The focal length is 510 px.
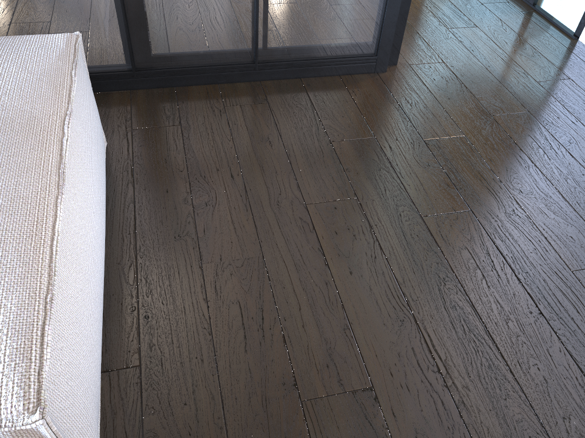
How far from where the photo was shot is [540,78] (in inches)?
77.3

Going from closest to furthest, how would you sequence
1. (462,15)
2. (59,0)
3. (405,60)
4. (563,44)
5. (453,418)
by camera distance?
(453,418)
(59,0)
(405,60)
(563,44)
(462,15)

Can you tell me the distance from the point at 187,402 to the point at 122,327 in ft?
0.75

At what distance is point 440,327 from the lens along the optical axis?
1133mm

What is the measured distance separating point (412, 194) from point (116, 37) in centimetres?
105

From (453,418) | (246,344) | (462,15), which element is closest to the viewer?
(453,418)

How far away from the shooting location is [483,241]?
1.33 meters

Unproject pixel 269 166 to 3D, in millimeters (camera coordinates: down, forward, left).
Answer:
(-163, 1490, 66)

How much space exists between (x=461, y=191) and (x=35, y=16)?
136cm

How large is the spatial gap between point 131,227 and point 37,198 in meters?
0.45

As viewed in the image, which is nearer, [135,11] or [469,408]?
[469,408]

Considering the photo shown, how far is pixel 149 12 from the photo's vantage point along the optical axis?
158 centimetres

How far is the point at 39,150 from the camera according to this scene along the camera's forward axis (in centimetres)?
92

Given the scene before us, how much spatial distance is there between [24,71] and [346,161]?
872 millimetres

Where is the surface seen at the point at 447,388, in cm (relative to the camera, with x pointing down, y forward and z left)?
(34, 103, -32)

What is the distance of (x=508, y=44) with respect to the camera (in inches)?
84.8

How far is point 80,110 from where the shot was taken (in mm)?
1116

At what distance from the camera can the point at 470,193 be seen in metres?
1.46

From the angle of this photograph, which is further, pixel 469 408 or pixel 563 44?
pixel 563 44

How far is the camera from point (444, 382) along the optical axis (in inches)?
41.0

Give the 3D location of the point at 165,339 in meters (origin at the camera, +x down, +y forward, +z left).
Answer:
(0.25, 1.07, 0.27)

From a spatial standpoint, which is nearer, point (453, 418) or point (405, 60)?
point (453, 418)

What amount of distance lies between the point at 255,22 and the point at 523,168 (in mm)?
976
